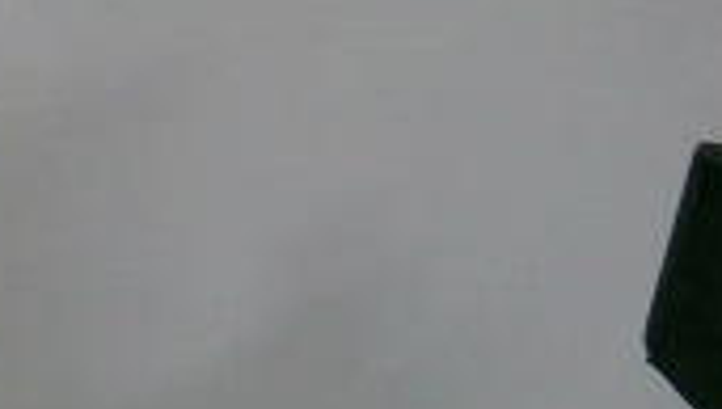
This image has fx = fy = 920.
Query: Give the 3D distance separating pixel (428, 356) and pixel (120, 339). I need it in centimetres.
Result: 5.6 centimeters.
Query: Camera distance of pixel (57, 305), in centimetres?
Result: 16.0 centimeters.
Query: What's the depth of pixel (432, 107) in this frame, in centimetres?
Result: 20.5 centimeters.
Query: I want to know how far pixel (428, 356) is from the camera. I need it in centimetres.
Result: 17.2 centimeters.
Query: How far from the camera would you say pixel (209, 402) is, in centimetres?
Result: 15.7 centimeters.
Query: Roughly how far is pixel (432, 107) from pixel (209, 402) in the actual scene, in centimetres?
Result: 8.4 centimeters.
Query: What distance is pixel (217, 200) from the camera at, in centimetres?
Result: 18.0 centimeters.
